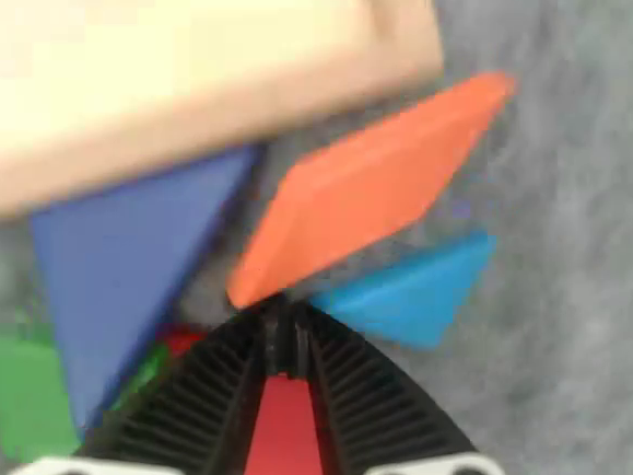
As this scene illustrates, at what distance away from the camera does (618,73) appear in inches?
4.63

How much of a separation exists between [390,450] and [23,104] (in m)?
0.091

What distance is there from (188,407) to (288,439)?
4.4 cm

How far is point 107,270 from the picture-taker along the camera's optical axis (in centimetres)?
9.8

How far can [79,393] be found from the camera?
99 millimetres

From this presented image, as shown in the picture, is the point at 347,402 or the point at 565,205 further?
the point at 565,205

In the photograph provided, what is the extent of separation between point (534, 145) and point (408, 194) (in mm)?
39

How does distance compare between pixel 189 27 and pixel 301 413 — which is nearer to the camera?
pixel 189 27

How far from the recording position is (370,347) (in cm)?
10.5

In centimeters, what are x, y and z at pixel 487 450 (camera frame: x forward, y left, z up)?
(14.8, -5.1, -6.4)

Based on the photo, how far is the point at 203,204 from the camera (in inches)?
3.94

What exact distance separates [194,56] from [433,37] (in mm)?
47

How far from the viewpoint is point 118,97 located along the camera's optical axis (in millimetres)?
95

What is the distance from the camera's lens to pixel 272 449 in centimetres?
12.6

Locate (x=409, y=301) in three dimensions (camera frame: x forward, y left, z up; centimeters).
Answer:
(11.7, -2.2, -1.5)

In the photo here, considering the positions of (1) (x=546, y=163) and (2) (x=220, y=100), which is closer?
(2) (x=220, y=100)

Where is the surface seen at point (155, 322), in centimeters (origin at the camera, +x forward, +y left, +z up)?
(10.1, 3.3, -1.7)

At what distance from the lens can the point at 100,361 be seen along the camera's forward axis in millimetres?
99

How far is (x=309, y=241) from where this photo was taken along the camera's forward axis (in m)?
0.101

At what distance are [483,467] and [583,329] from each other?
8.3cm
